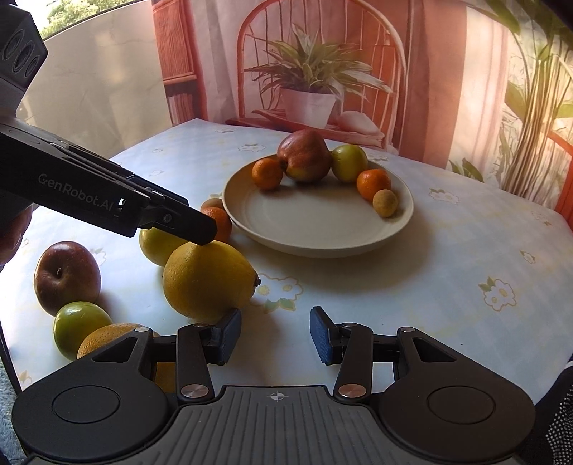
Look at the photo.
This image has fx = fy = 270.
Q1. If the photo were cut vertically halfway between the green fruit near (349, 158) and the red apple near (66, 275), would the red apple near (66, 275) be on the right or left piece? Return JSON.
A1. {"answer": "left"}

Q2. Scanning the photo from right to left, which object comes up first: the red apple near (66, 275) or the lemon near (210, 280)? Return JSON.
A2. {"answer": "the lemon"}

Q3. Rotate this image 180 degrees: would the lemon near (210, 280) then appear lower than the green fruit near (349, 158)? Return JSON.
A3. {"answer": "no"}

Q4. If the arm adds an item to the left end of the row formed by the green fruit near (349, 158) and the lemon near (210, 280), which one does it go next to, the green fruit near (349, 158) or the lemon near (210, 280)? Return JSON.
A4. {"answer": "the lemon"}

